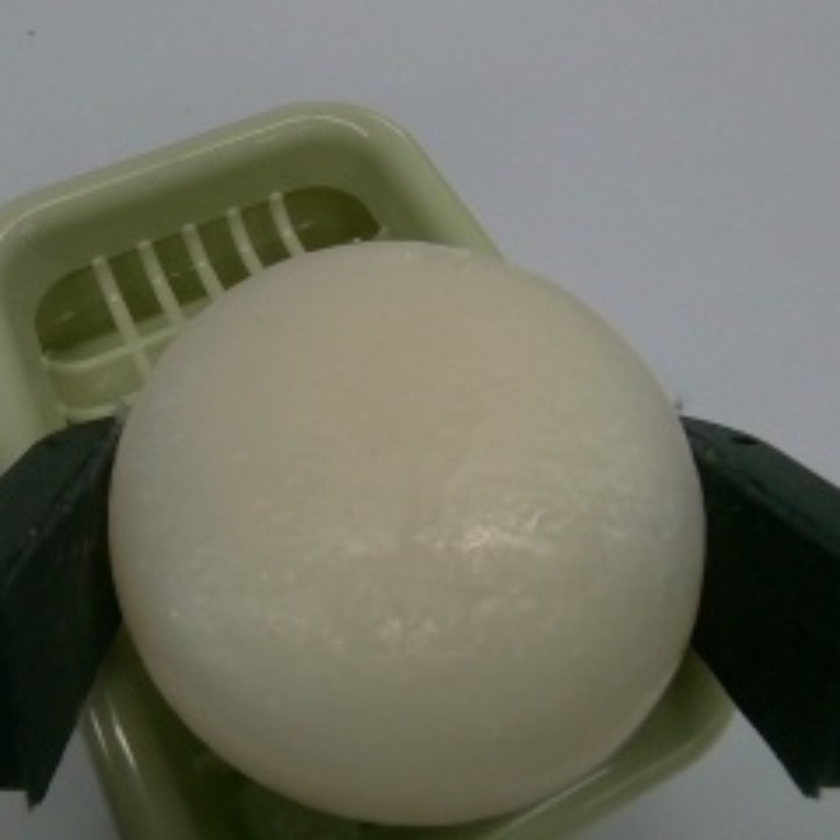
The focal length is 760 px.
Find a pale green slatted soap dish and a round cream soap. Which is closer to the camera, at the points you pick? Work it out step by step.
Pale green slatted soap dish: at (117, 250), depth: about 13.8 cm
Round cream soap: at (407, 502), depth: about 7.0 cm
Compare the depths: 7.0 < 13.8
Closer to the camera: round cream soap
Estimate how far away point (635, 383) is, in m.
0.080
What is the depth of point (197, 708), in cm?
7.1
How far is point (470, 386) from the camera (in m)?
0.075
